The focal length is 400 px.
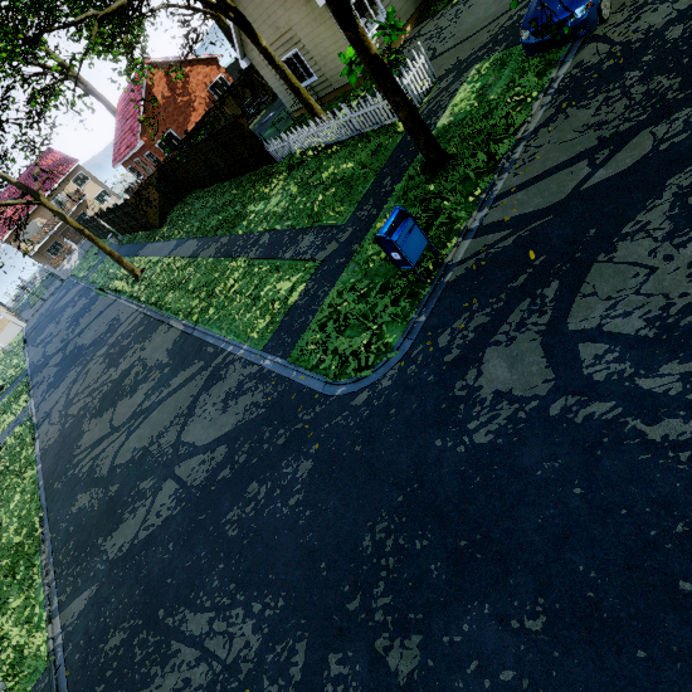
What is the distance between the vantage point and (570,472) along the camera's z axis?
4.27 m

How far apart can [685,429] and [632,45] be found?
797cm

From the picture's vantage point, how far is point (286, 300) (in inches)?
412

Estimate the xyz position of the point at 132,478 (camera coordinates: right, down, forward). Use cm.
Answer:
(-526, 327, 1043)

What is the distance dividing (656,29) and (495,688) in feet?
35.8

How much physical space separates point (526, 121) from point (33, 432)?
22.0 meters

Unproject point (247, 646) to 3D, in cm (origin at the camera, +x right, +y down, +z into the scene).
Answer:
(-132, 406, 571)

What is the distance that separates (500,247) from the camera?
6.73 m

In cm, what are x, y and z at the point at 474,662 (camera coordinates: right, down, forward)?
(126, 305, 396)

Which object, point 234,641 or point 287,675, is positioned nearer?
point 287,675

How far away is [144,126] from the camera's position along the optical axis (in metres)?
32.2

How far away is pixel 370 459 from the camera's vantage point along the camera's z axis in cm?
606

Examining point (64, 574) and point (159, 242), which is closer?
point (64, 574)

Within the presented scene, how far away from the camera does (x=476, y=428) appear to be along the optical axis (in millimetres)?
5241

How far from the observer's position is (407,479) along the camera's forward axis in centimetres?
549

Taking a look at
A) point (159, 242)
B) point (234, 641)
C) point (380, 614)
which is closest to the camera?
point (380, 614)

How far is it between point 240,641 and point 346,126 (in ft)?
45.4

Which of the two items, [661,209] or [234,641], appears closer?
[661,209]

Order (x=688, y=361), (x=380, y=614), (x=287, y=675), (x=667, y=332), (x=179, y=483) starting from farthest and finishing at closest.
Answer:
(x=179, y=483) → (x=287, y=675) → (x=380, y=614) → (x=667, y=332) → (x=688, y=361)

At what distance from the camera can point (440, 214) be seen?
27.3 feet

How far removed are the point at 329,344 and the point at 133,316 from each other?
47.9 ft

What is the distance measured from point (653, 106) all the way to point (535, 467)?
6.33 metres

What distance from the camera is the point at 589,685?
3.37 meters
